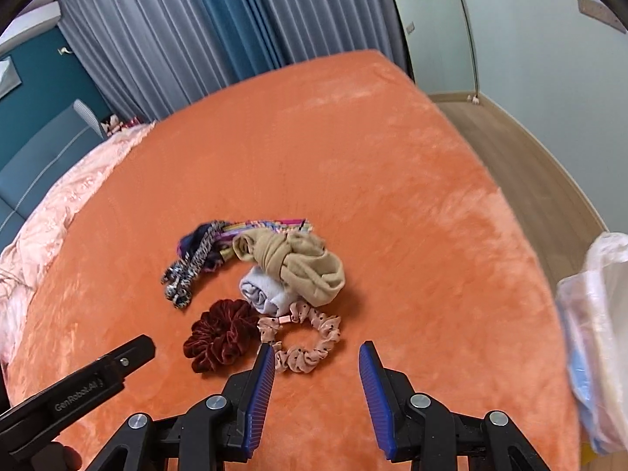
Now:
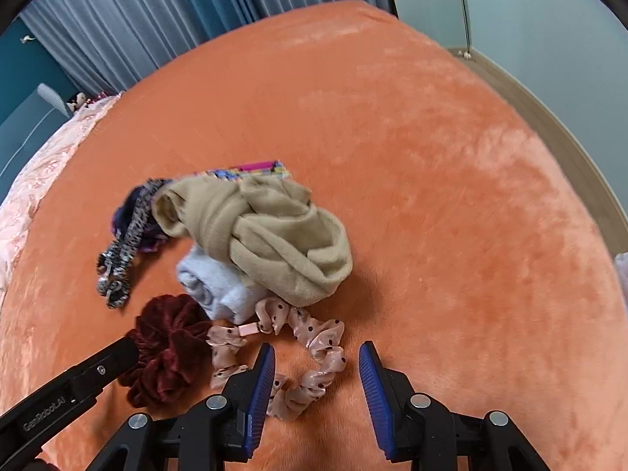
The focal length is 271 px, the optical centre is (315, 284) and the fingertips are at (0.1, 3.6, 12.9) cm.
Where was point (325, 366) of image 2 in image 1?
[328, 338]
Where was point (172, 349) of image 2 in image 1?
[233, 330]
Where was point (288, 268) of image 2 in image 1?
[311, 282]
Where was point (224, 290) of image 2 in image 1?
[273, 294]
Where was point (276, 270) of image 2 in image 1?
[305, 283]
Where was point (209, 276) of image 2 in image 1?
[265, 286]
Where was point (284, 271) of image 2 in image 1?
[309, 284]
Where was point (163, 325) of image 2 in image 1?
[226, 316]
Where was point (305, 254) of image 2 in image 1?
[320, 276]
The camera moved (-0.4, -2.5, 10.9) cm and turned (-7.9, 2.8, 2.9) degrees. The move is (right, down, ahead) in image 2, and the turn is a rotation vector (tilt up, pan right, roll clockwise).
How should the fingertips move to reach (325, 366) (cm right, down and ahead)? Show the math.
Match in image 1: (328, 338)
Lens distortion: small
With the camera's turn undone = (328, 338) rotated by (7.9, -2.8, -2.9) degrees = (316, 300)
Shift in y = 300 - 366 = -66 px
Pixels from centre = 300 - 284 = 16 px
Depth = (focal length · move down - pixels from centre · move ahead) / shift = (271 · (-2.5) - 16 · 10.9) / (-66) = (-677.5 - 174.4) / (-66) = -851.9 / (-66) = 12.9 cm
Right of the camera ≈ 0.5 cm
Down from the camera ≈ 4.1 cm
From the fingertips = (right, down, depth) - fingertips = (0.5, 4.1, 12.9) - (0.1, 3.6, 12.9) = (0.4, 0.5, 0.0) cm
Is that point where the fingertips would close? yes
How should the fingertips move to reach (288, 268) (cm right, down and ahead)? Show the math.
Match in image 1: (311, 282)
Lens distortion: small
With the camera's turn undone = (311, 282) rotated by (7.9, -2.8, -2.9) degrees = (297, 245)
Shift in y = 245 - 268 = -23 px
Pixels from centre = 245 - 284 = -39 px
Depth = (focal length · move down - pixels from centre · move ahead) / shift = (271 · (-2.5) - (-39) · 10.9) / (-23) = (-677.5 - (-425.1)) / (-23) = -252.4 / (-23) = 11.0 cm
Right of the camera = (x - centre x) · depth / focal length = (288 - 315) · 11.0 / 271 = -1.1 cm
Down from the camera = (y - centre y) · depth / focal length = (268 - 284) · 11.0 / 271 = -0.6 cm
From the fingertips = (right, down, depth) - fingertips = (-1.1, -0.6, 11.0) - (0.1, 3.6, 12.9) = (-1.2, -4.2, -1.9) cm
Is that point where the fingertips would close? no
